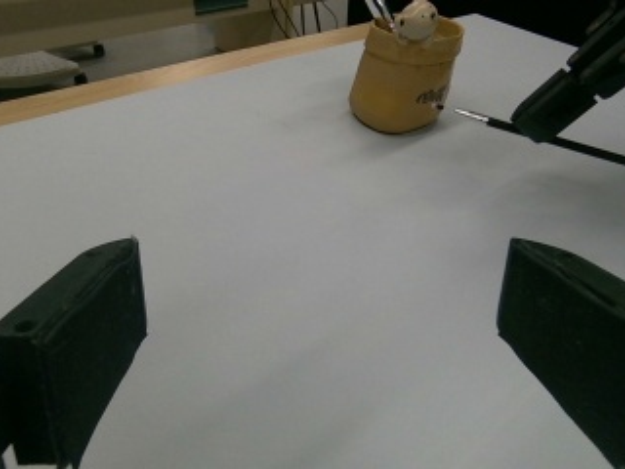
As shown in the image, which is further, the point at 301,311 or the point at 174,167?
the point at 174,167

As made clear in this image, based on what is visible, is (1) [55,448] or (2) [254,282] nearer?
(1) [55,448]

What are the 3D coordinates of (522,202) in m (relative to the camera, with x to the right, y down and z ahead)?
(0.150, -0.023, 0.317)

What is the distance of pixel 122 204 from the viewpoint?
0.916 ft

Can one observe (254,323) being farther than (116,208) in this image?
No

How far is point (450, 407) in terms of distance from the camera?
197mm

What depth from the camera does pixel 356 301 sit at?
236mm

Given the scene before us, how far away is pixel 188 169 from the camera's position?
1.034 feet

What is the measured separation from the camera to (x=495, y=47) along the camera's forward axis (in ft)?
1.80

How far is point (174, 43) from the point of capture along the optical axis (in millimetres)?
2130

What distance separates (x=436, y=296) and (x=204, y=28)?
8.184 ft

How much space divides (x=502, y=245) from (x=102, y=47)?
2.26 metres

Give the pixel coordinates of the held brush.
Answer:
(596,153)

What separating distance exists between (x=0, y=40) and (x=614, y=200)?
57.91 inches

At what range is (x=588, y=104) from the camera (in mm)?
274

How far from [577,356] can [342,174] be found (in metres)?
0.26

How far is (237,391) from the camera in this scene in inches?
7.56

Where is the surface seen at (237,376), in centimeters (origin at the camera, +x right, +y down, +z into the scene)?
(-3.6, 6.7, 19.7)
